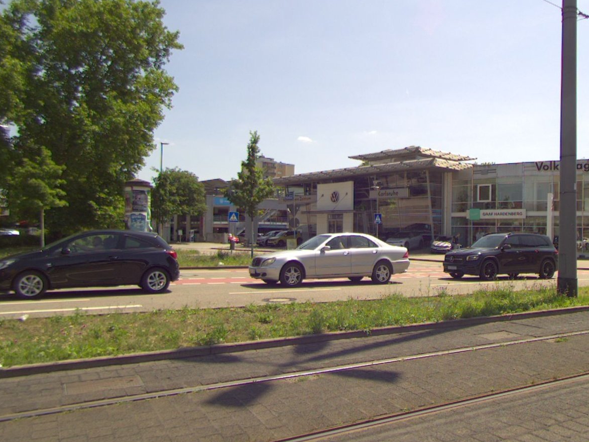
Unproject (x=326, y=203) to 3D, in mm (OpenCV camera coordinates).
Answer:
(3342, -1754, 51183)

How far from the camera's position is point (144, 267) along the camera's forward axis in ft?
39.4

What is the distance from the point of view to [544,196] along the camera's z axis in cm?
3521

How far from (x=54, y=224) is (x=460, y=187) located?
1280 inches

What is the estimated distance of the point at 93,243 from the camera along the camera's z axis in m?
12.0

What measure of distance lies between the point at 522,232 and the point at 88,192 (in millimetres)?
36689

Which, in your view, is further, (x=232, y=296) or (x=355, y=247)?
(x=355, y=247)

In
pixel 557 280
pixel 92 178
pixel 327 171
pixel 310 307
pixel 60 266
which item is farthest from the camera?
pixel 327 171

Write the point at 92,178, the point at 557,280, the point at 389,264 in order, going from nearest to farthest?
the point at 557,280, the point at 389,264, the point at 92,178

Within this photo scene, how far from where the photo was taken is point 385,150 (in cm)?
5437

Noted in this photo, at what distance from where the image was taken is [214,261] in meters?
22.4

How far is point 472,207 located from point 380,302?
1375 inches

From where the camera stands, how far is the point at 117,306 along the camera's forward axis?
9.25 metres

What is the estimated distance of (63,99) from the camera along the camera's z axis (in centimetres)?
3522

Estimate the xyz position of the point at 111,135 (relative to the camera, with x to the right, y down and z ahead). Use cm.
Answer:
(-1183, -539, 3379)

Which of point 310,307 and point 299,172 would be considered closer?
point 310,307

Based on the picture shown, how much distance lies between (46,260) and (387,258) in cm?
898

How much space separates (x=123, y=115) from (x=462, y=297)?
2800 cm

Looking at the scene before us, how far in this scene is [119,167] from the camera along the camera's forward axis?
3804cm

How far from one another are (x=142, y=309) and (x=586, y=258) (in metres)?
30.8

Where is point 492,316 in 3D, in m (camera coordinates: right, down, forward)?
(3.32, 1.53, 8.00)

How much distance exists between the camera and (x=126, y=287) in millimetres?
12612

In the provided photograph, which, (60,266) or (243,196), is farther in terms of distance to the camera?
(243,196)
